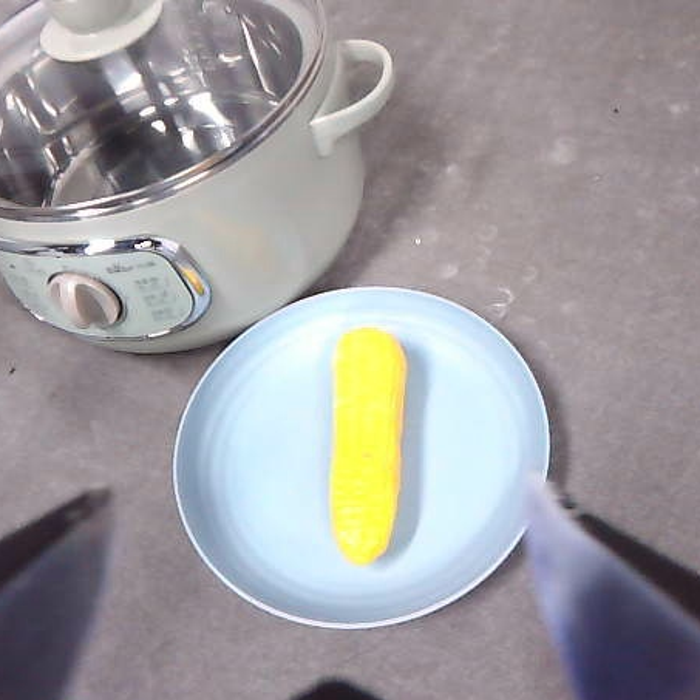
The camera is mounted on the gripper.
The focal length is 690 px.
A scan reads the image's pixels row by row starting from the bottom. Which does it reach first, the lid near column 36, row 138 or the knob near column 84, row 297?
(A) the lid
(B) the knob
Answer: B
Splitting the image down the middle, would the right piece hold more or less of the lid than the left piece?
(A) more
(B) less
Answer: B
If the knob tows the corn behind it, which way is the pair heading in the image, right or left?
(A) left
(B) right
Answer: A
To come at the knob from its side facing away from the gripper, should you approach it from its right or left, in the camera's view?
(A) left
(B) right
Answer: A
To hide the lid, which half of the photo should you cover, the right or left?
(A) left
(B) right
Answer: A
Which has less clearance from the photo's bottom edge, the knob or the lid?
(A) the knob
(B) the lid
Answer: A
